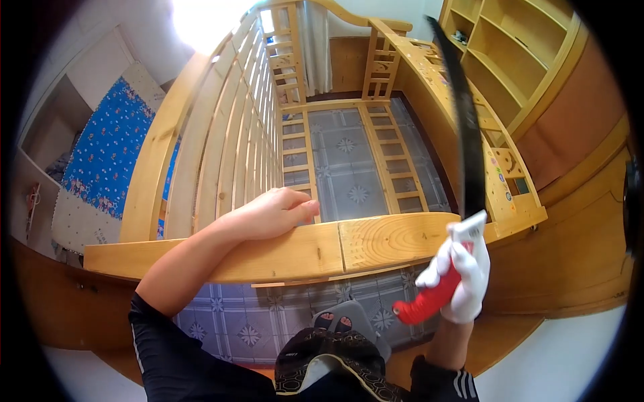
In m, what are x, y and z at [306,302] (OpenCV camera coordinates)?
(-0.156, 0.794, 1.587)

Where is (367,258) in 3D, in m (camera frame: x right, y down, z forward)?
(0.053, 0.065, 0.255)

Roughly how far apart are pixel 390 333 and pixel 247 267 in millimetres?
1721

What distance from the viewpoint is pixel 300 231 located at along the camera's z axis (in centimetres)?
27.0

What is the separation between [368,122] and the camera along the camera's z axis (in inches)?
89.23

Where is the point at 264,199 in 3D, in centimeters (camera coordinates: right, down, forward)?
(-7.9, -1.0, 25.9)

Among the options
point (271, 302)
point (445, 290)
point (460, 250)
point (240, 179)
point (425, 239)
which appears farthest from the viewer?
point (271, 302)

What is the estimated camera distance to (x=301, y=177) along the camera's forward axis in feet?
6.700

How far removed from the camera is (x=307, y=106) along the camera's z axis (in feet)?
7.489

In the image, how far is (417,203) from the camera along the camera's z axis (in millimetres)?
2003

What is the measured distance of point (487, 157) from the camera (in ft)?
2.231

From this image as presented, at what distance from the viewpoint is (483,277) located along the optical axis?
181 mm

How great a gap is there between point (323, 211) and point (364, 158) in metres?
0.708

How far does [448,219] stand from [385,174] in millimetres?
1767

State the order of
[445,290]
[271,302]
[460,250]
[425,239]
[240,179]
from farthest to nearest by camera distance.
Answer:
[271,302] > [240,179] > [425,239] > [445,290] > [460,250]

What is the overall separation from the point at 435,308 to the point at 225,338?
76.22 inches

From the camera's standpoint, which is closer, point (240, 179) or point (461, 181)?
point (461, 181)

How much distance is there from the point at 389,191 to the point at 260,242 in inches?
70.32

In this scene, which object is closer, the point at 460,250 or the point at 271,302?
the point at 460,250

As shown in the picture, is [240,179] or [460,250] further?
[240,179]

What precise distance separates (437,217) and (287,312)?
5.355ft

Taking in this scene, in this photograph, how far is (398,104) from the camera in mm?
2392

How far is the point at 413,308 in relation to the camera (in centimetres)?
23.7
